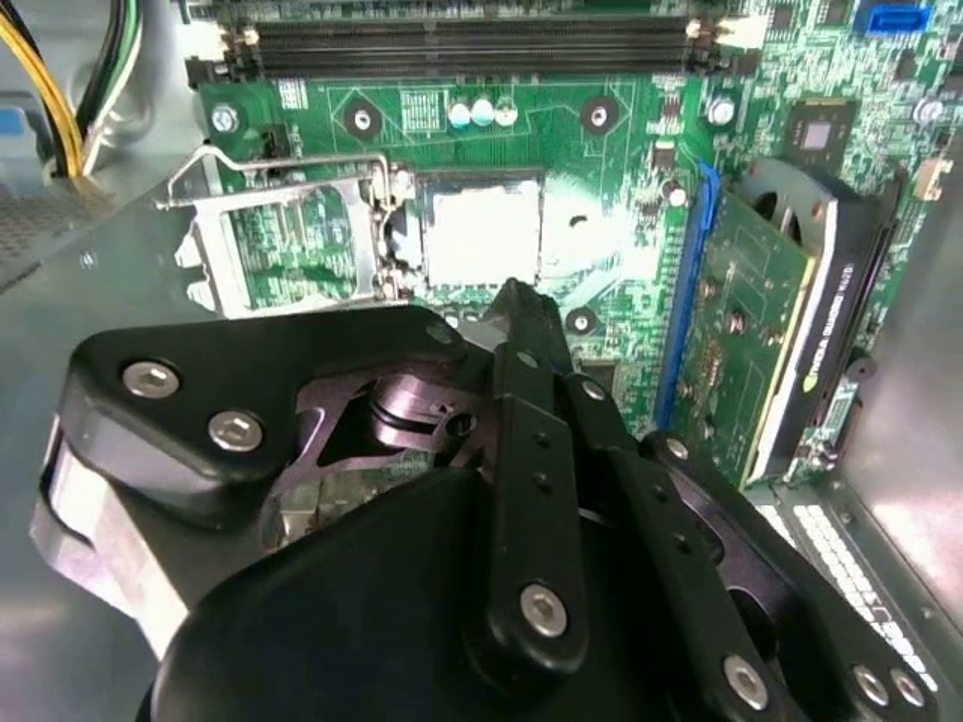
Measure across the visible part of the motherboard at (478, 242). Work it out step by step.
Physical size: about 24.6 cm
Edge pixels: (191, 242), (914, 242)
Apparent size = 914 - 191 = 723 px
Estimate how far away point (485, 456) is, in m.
0.093
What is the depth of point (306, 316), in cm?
10.0
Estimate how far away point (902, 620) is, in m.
0.222
